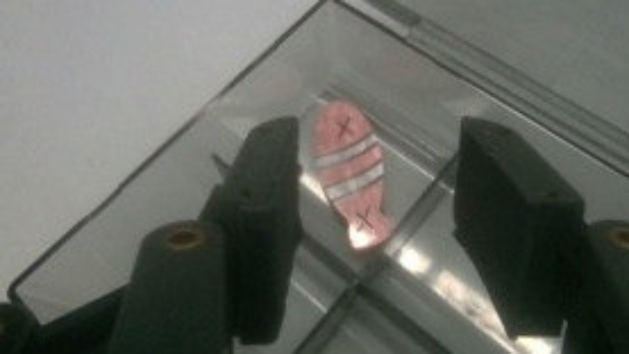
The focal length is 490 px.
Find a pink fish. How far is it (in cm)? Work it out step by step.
Position in the image: (350, 175)
Opposite edges: (317, 178), (382, 170)
Size in the image = √((382 - 317)² + (178 - 170)²) = 65 px
Actual size ≈ 2.3 cm
Distance = focal length × actual size / size in the image = 490 × 2.3 / 65 = 17.3 cm
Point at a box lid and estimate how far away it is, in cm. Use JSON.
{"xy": [593, 44], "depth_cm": 19.5}
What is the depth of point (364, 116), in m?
0.183
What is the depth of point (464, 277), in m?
0.155
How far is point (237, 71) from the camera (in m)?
0.204
